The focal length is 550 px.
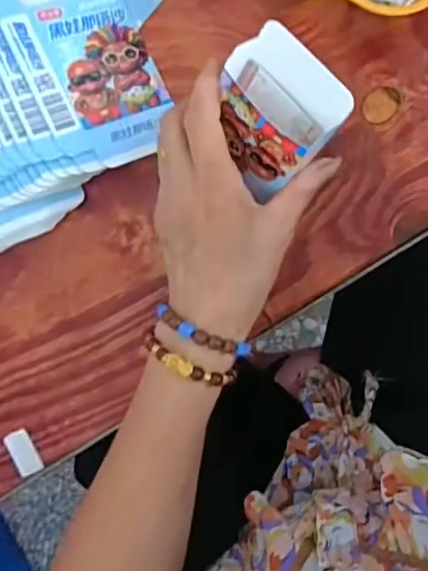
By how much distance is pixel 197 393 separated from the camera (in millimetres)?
325

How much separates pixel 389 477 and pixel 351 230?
0.532 ft

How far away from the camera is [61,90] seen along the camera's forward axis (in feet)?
1.22

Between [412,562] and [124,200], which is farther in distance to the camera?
[124,200]

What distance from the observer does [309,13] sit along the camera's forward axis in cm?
36.8

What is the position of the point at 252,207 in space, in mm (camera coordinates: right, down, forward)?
(23, -45, 308)

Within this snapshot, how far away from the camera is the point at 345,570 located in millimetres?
297

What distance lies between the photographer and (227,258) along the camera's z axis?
30.7 cm

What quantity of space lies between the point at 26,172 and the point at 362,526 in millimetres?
302

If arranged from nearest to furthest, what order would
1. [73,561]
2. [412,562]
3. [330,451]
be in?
[412,562], [73,561], [330,451]

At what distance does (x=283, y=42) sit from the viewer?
0.27m

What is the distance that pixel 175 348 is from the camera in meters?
0.33

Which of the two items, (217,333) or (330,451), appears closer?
(217,333)

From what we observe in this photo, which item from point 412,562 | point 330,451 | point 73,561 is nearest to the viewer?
point 412,562

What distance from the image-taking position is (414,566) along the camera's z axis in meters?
0.28

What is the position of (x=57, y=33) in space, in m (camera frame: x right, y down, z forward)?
(-0.105, -0.173, 0.374)

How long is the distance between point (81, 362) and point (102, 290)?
2.11 inches

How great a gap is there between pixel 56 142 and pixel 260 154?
5.72 inches

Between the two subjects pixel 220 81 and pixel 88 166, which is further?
pixel 88 166

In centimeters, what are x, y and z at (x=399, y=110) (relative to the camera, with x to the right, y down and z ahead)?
(13.2, -12.6, 36.5)

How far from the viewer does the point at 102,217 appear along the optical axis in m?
0.41

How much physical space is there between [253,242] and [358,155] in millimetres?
125

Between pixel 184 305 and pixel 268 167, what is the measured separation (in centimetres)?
9.3
